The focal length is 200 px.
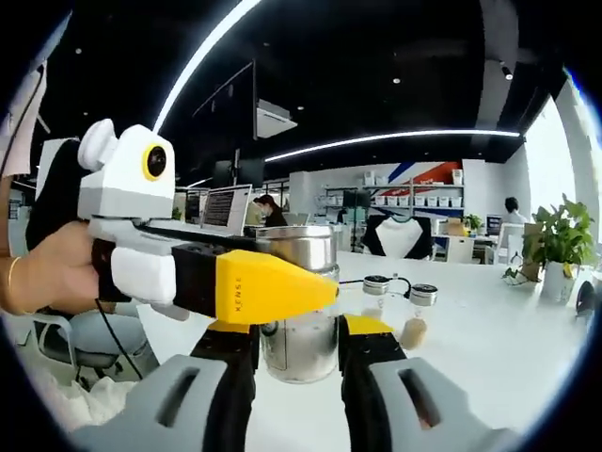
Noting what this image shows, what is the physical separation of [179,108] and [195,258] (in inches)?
145.90

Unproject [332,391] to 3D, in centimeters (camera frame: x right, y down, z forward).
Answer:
(4.9, 23.7, 20.6)

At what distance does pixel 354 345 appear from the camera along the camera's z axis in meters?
0.072

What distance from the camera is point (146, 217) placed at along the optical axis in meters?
0.107

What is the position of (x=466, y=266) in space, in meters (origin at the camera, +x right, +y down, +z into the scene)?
(0.887, 0.216, 0.753)

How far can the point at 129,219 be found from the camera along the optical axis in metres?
0.091

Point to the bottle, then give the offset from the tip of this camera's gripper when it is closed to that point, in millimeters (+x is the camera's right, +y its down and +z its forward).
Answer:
(303, 350), offset (-9, 8, -41)

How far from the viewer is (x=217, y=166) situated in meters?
2.054

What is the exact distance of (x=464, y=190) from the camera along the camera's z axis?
332.2 centimetres

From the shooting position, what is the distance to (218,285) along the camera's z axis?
64 mm

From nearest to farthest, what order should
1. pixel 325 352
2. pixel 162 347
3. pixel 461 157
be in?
pixel 325 352 < pixel 162 347 < pixel 461 157

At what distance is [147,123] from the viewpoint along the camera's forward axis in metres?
2.649

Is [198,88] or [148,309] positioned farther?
[198,88]

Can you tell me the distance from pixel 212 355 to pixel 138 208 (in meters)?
0.100

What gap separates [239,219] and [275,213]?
1578 millimetres

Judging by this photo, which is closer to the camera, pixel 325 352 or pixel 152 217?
pixel 325 352

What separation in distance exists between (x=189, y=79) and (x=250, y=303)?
8.390ft

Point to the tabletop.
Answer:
(489, 349)

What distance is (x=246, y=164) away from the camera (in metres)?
2.032
